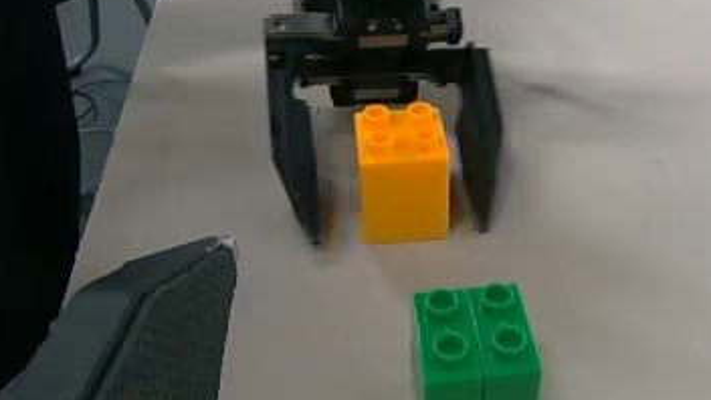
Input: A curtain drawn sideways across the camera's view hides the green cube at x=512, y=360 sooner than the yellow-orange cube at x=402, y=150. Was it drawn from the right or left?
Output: right
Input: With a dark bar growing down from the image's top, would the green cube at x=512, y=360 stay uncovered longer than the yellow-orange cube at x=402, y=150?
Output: yes
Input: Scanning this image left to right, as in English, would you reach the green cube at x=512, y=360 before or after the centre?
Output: after
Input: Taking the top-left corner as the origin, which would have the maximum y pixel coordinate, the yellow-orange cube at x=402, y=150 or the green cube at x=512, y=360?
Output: the green cube
